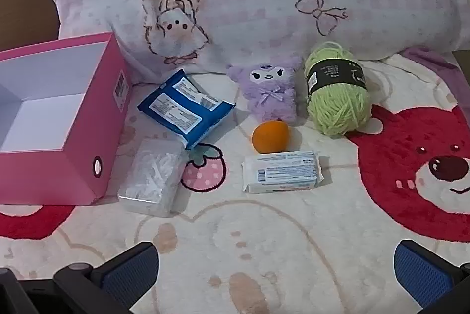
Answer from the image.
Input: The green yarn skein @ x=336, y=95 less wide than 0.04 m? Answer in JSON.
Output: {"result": false}
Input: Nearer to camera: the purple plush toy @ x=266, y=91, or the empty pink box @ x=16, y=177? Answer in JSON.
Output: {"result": "empty pink box"}
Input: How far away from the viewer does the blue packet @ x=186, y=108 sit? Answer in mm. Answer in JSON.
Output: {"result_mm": 473}
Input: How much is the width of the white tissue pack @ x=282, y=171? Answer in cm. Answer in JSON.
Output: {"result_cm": 4.5}
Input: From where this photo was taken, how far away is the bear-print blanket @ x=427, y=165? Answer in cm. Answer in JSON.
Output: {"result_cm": 42.1}
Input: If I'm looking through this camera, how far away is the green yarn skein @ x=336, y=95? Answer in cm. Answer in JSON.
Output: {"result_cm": 42.5}
